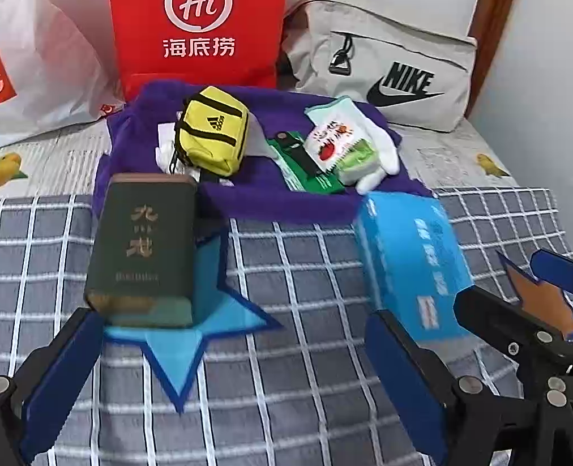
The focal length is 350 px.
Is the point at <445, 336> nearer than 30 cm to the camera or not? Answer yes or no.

yes

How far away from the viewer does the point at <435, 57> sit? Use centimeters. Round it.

around 48 cm

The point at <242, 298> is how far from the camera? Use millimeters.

around 296 mm

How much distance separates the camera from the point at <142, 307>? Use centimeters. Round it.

around 23 cm

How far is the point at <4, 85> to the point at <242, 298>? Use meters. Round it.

around 0.36 m

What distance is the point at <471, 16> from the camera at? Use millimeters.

around 587 mm

